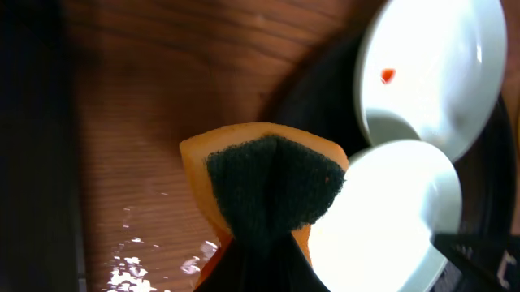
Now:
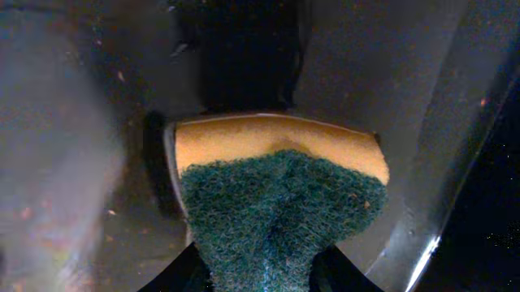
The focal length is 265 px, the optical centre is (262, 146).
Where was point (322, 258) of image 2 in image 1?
on the gripper
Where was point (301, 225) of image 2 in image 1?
moved
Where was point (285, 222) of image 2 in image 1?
moved
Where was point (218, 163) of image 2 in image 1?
moved
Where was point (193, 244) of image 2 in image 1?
on the gripper
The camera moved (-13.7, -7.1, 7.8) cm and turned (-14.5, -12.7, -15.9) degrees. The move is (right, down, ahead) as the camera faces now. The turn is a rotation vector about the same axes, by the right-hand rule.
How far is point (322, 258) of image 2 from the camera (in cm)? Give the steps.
Match in image 1: it moves with the camera, so can't triangulate
Depth by eye ~ 6.9 cm
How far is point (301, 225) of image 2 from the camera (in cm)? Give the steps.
Match in image 1: it moved, so can't triangulate
Depth by eye ~ 7.1 cm
